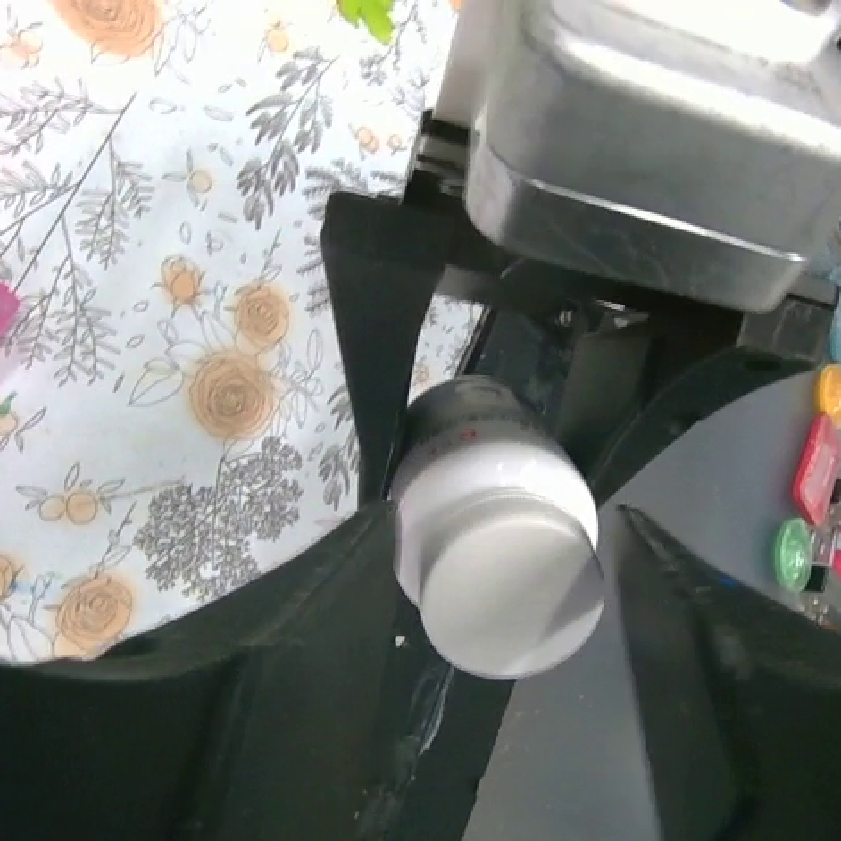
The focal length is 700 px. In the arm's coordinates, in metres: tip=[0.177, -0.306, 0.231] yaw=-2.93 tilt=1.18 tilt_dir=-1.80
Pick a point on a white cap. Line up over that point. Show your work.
White cap: pixel (511, 593)
Spot straight below the gripper: (504, 519)
Gap right in the image ≈ -0.002 m
Gap up in the image ≈ -0.015 m
Image right, in the arm's axes = (cos(yaw), sin(yaw)) = (cos(-2.93), sin(-2.93)) = (-0.978, -0.210)
Image up, in the arm's axes = (-sin(yaw), cos(yaw)) = (0.210, -0.978)
Move = gap right * image right + gap up * image up = -0.002 * (-0.978, -0.210) + (-0.015) * (0.210, -0.978) = (-0.001, 0.015) m
New position = tip + move = (0.177, -0.306) + (-0.001, 0.015) = (0.176, -0.291) m
Distance to move = sqrt((-0.001)^2 + 0.015^2) = 0.015 m
Lined up before moving (within 0.02 m)? 0.015 < 0.02, so yes
